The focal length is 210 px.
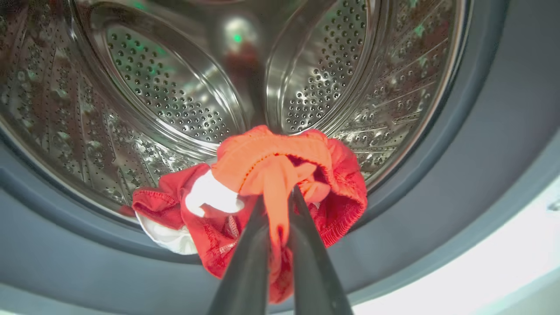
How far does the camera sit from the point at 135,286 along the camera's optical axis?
0.17 metres

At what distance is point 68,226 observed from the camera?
167mm

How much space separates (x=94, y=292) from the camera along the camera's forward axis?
0.15 m

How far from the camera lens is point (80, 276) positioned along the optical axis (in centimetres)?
15.1

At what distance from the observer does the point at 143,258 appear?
18.2 cm

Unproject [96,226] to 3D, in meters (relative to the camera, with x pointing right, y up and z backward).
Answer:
(-0.160, -0.050, -0.180)

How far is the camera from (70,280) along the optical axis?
145mm

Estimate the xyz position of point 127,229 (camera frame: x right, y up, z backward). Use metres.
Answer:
(-0.139, -0.055, -0.190)

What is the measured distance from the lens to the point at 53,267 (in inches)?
5.64

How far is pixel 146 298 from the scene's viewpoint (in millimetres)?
163

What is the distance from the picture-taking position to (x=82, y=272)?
0.15 m
